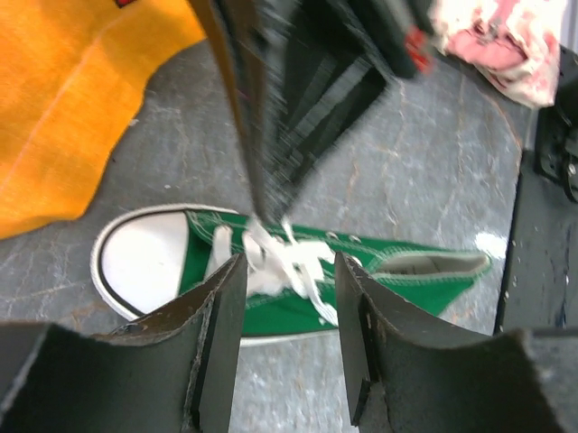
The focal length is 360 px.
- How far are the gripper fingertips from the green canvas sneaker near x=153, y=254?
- approximately 111 mm
